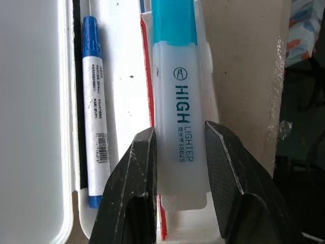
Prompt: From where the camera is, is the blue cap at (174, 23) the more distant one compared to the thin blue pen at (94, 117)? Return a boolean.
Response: false

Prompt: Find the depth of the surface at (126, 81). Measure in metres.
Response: 0.154

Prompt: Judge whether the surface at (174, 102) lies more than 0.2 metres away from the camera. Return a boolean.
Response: false

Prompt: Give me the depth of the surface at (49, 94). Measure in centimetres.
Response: 12.9

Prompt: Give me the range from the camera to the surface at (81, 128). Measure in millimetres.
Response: 134

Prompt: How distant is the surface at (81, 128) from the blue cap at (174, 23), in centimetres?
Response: 8.9

